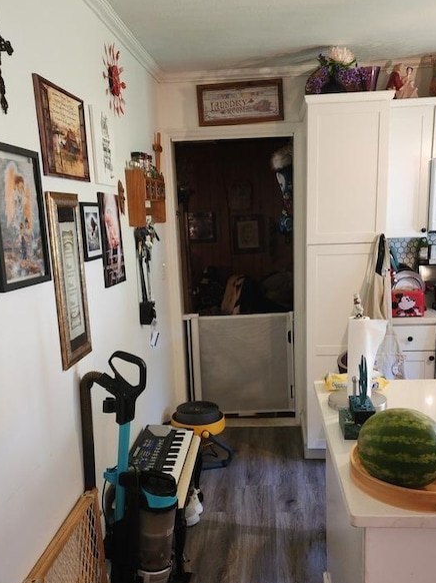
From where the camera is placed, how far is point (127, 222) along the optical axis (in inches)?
109

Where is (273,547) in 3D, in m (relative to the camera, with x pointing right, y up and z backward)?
(0.28, -1.28, -2.47)

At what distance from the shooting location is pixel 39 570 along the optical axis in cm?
146

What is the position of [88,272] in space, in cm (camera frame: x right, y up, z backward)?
(-52, 7, -211)

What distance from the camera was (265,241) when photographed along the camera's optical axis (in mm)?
5346

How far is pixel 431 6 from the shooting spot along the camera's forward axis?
8.50 feet

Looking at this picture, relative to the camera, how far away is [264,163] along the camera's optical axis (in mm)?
5263

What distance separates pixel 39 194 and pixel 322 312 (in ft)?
6.85

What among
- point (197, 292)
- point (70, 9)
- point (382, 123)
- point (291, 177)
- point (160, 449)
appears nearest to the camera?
point (70, 9)

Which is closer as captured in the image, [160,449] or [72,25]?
[72,25]

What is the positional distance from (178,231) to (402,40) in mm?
1923

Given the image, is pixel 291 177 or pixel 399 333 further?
pixel 291 177

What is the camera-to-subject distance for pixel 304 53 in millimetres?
3275

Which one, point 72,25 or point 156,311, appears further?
point 156,311

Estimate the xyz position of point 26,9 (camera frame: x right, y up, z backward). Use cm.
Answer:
(-59, 86, -171)

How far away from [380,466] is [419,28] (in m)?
2.60

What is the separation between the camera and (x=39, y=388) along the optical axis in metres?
1.62

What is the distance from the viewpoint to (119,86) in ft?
8.68

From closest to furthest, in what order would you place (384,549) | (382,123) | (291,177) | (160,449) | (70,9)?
(384,549) < (70,9) < (160,449) < (382,123) < (291,177)

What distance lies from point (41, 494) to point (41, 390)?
12.9 inches

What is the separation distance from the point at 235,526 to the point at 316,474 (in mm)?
769

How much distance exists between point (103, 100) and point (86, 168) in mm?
470

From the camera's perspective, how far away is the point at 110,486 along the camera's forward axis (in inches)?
87.2
